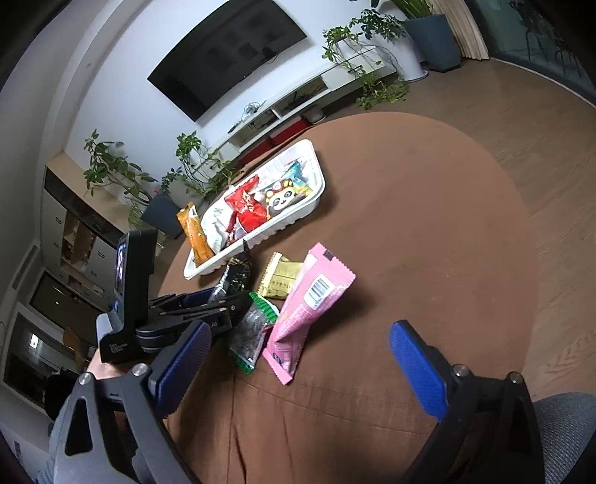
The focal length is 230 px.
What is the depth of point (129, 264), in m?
0.143
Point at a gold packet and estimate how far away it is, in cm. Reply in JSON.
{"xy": [278, 279], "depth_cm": 22.2}
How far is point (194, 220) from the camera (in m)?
0.351
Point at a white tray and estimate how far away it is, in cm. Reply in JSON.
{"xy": [303, 152], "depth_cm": 37.5}
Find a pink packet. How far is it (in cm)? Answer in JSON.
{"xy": [323, 278], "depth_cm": 15.0}
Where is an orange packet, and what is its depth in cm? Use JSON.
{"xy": [189, 219], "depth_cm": 34.8}
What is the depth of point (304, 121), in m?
1.815
